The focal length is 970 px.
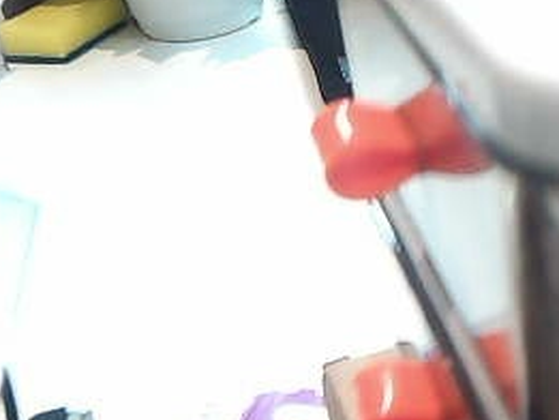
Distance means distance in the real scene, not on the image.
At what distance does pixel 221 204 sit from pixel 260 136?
96 mm

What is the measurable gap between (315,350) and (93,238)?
0.666 ft

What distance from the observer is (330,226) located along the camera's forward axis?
577 millimetres

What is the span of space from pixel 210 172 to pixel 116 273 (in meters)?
0.12

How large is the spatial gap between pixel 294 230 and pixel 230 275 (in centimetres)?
5.4

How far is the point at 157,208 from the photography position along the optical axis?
640 mm

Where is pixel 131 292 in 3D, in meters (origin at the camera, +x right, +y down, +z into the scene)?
(-0.081, 0.046, 0.554)

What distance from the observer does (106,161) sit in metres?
0.72

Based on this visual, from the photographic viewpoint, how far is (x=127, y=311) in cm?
53.9

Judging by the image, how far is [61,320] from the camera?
544 mm

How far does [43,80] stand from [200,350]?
466 mm

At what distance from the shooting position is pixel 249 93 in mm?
788

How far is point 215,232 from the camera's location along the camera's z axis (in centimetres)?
59.9

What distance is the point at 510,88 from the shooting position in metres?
0.09

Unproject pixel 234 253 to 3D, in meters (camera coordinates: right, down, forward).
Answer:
(-0.026, 0.025, 0.571)

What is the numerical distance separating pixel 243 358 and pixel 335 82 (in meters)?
0.31

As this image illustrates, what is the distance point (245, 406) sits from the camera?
0.39m

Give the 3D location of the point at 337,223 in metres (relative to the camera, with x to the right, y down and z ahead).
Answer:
(0.034, 0.008, 0.577)
